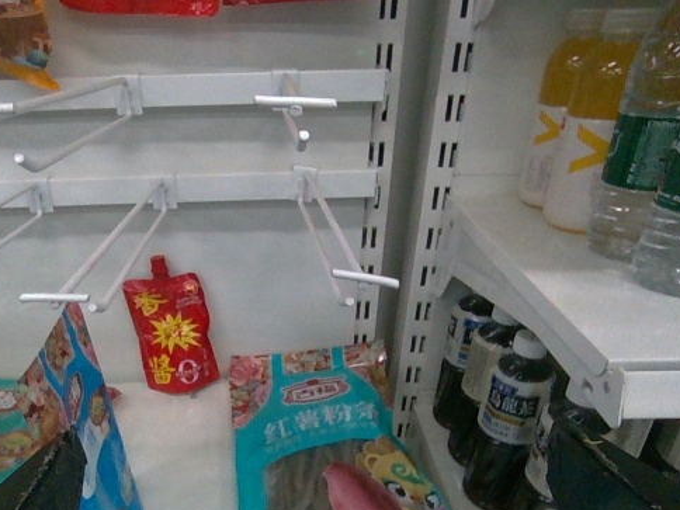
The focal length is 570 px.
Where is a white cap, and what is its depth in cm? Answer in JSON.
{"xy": [524, 343], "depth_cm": 53.7}
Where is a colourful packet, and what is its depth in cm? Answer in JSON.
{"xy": [169, 311], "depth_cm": 68.8}
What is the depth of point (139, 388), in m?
0.74
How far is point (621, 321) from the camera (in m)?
0.38
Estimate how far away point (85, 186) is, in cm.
59.3
